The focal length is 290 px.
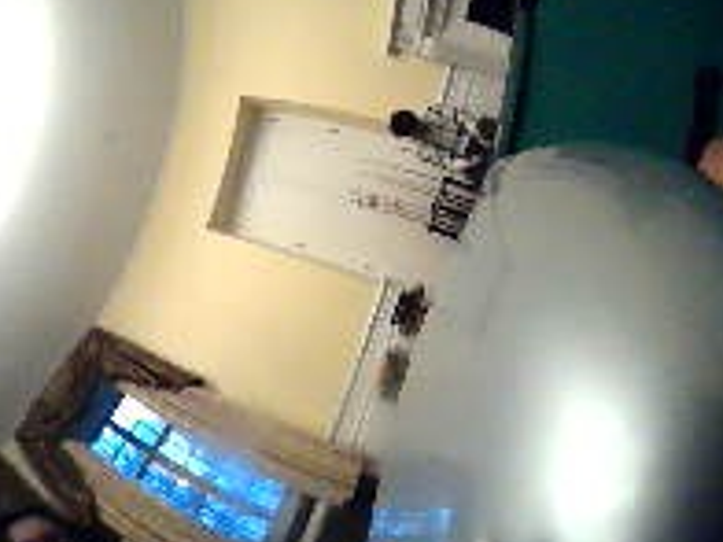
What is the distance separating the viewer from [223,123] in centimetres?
268.8

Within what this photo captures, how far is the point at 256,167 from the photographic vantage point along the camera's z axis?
9.597 ft

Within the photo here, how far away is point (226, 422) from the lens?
1.968 metres

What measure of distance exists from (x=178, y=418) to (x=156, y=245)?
190.2 cm

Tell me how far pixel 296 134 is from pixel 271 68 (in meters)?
0.762

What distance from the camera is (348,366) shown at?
236.9cm

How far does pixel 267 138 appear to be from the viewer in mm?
2932

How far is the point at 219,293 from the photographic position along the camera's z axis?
8.358 ft

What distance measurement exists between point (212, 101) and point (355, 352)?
10.043 feet

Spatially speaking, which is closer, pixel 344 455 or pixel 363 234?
pixel 344 455

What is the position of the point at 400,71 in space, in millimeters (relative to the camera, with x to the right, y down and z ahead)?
(390, -1829, 2305)

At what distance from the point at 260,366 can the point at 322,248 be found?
4.180 ft

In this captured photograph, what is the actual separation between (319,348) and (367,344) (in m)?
0.420

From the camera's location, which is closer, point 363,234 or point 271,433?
point 271,433

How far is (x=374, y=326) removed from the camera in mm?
2461

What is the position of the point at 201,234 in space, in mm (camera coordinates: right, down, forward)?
(-1678, -407, 2717)

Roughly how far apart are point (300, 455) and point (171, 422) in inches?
44.06

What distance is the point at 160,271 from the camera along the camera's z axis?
2.599 metres

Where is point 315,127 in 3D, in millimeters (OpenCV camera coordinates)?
(-470, -1566, 2873)

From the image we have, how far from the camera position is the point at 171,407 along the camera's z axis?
190.9 centimetres
